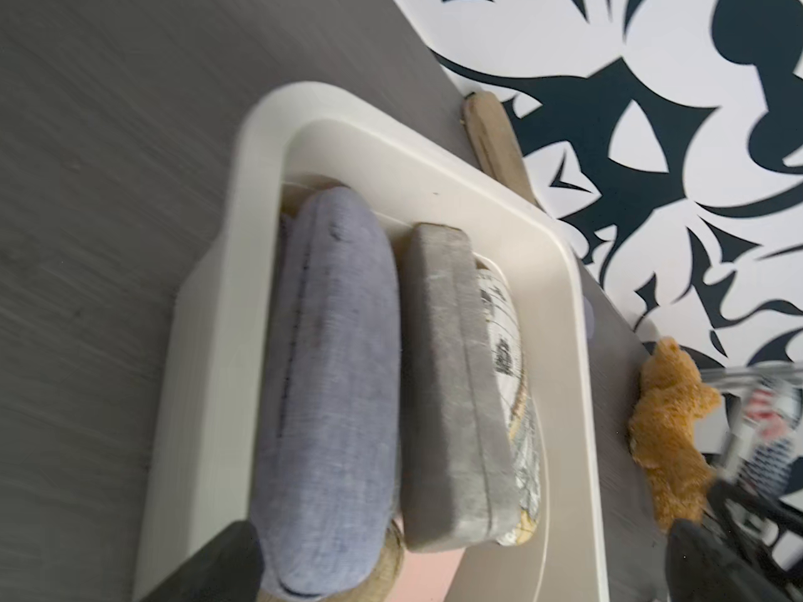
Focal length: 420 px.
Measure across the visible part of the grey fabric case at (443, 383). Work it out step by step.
True size ≈ 15.2 cm
Endpoints: (423, 224), (464, 546)
Size in the image = sqrt((464 - 423)^2 + (546 - 224)^2) = 325 px
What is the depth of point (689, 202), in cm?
62.6
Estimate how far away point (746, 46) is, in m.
0.459
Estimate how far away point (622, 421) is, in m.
0.732
